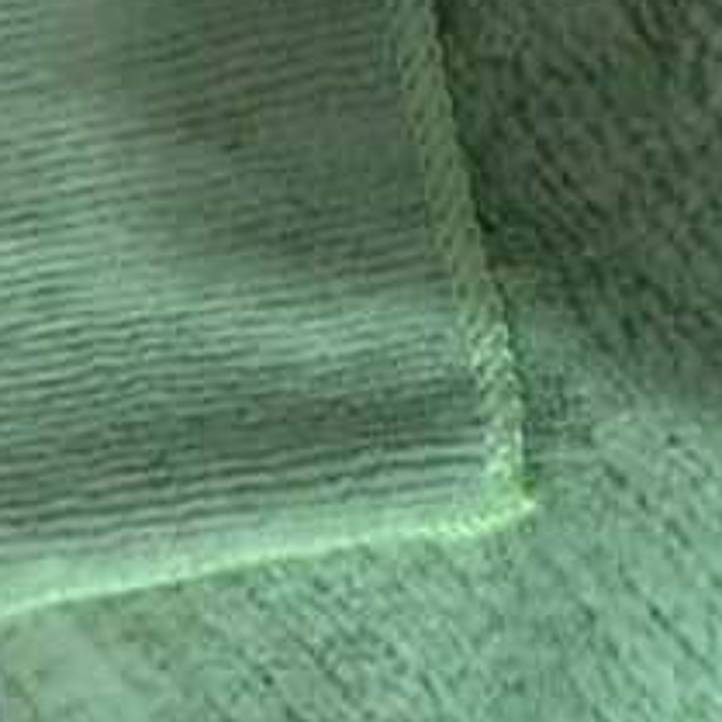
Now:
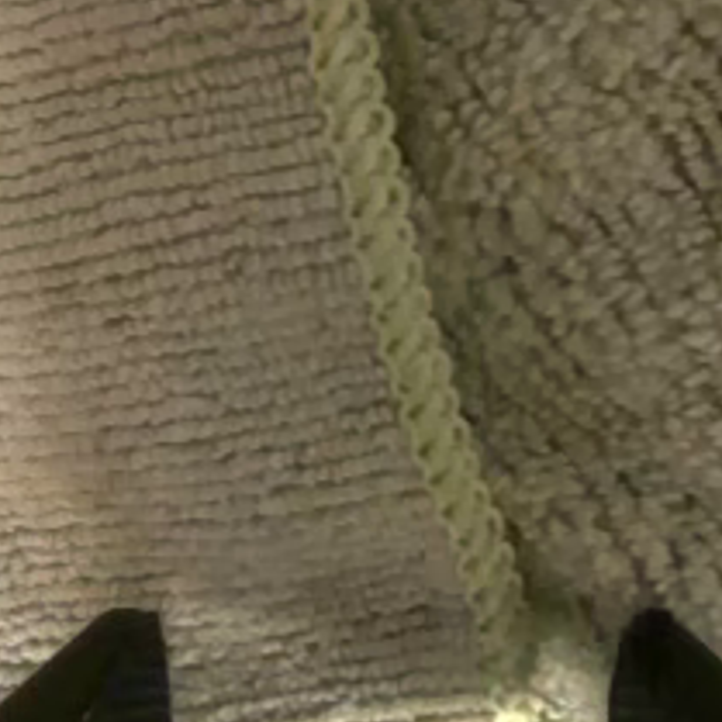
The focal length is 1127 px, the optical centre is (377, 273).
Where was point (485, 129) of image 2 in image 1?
[505, 3]
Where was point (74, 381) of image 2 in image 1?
[195, 195]
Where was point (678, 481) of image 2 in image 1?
[634, 263]
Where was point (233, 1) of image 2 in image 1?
out of view
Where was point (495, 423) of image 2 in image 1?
[506, 230]
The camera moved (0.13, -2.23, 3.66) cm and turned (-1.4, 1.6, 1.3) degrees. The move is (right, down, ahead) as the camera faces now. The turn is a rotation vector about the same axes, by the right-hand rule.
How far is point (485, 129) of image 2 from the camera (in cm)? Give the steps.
Same point in image 1: (505, 3)
Lens distortion: small
With the camera's turn undone = (505, 3) rotated by (1.4, -1.6, -1.3) degrees = (467, -28)
Parallax in y = -28 − 129 = -157 px
Pixels from centre = -28 − 273 = -301 px
Depth = (focal length × move down − pixels from centre × move ahead) / parallax = (1127 × (-2.23) − (-301) × 3.66) / (-157) = (-2513.21 − (-1101.66)) / (-157) = -1411.55 / (-157) = 9.0 cm
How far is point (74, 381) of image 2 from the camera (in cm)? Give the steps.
Same point in image 1: (195, 195)
Lens distortion: small
With the camera's turn undone = (195, 195) rotated by (1.4, -1.6, -1.3) degrees = (160, 171)
Parallax in y = 171 − 381 = -210 px
Pixels from centre = 171 − 273 = -102 px
Depth = (focal length × move down − pixels from centre × move ahead) / parallax = (1127 × (-2.23) − (-102) × 3.66) / (-210) = (-2513.21 − (-373.32)) / (-210) = -2139.89 / (-210) = 10.2 cm
